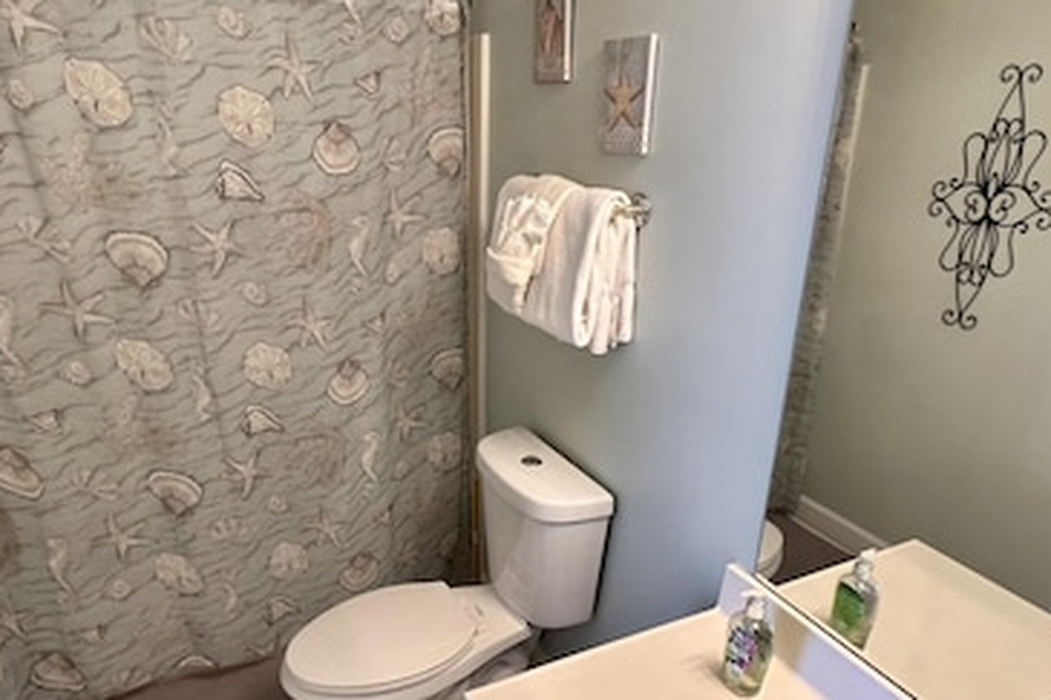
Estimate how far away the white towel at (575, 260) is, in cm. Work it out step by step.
Edges: (624, 192), (566, 344)
Real size ≈ 30.5 cm
Size in pixels = √((624 - 566)² + (344 - 192)²) = 163 px
Focal length ≈ 740 px
Depth = focal length · real size / size in pixels = 740 · 30.5 / 163 = 138.5 cm
